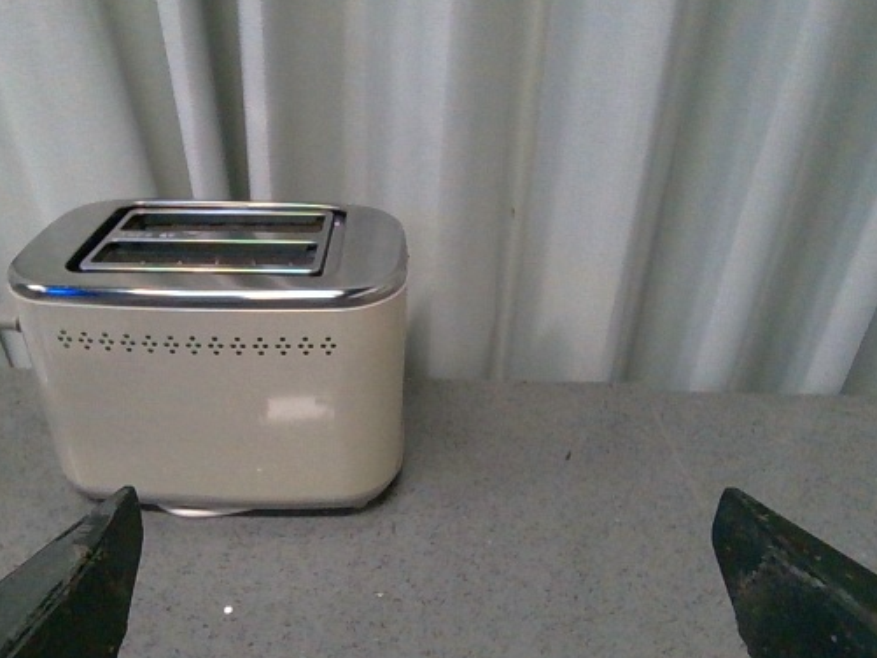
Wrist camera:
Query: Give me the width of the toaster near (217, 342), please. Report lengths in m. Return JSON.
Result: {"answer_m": 0.239}
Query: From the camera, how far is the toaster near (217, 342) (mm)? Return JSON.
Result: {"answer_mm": 414}
